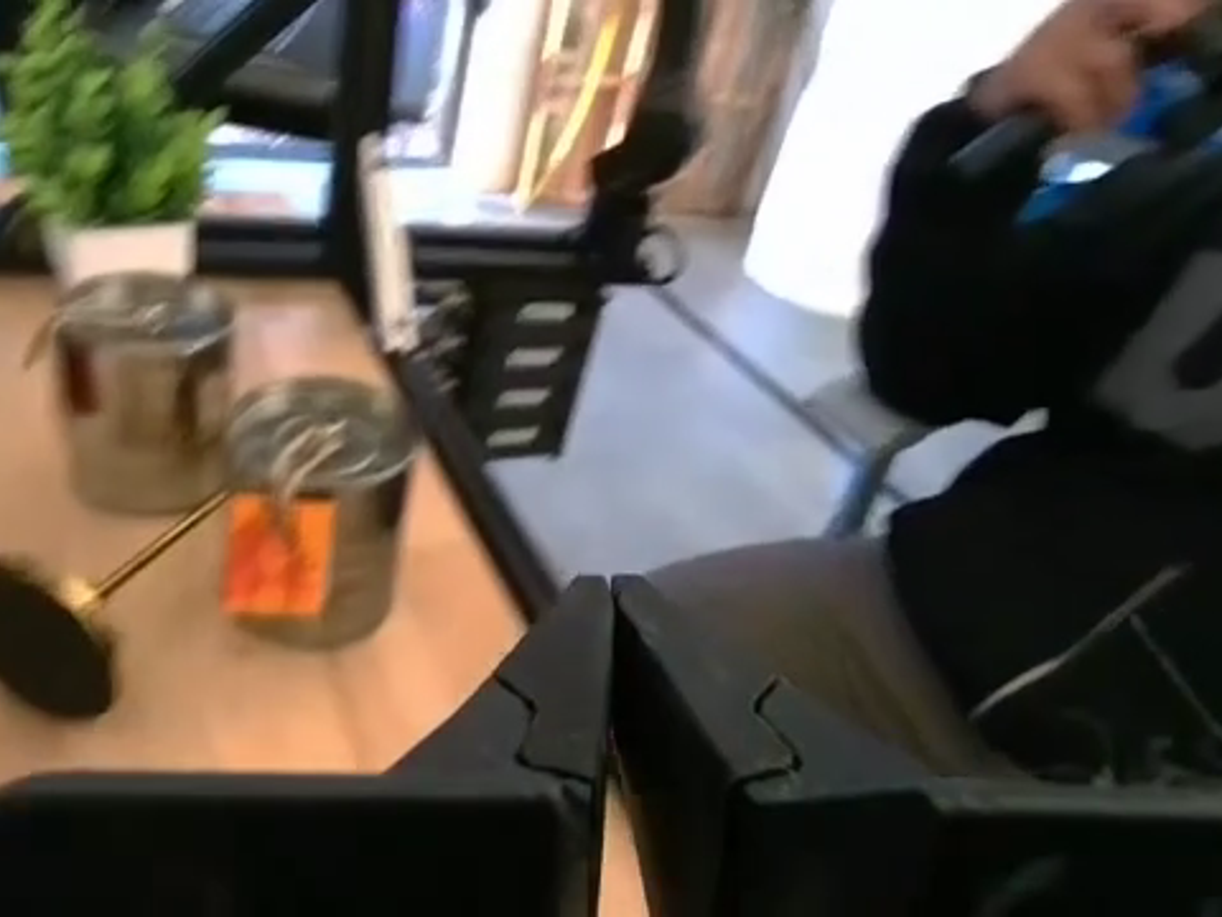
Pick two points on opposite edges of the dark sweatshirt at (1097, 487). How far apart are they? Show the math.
Physical size ≈ 40.8 cm
Edges: (1097, 182), (1097, 767)
Apparent size = 767 - 182 = 585 px
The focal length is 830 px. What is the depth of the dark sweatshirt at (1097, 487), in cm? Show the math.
Depth = focal length * physical size / apparent size = 830 * 40.8 / 585 = 57.9 cm
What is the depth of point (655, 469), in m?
2.092
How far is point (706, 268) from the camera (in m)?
3.416
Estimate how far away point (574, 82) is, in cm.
332.1
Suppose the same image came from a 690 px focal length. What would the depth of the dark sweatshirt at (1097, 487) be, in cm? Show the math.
Depth = focal length * physical size / apparent size = 690 * 40.8 / 585 = 48.1 cm
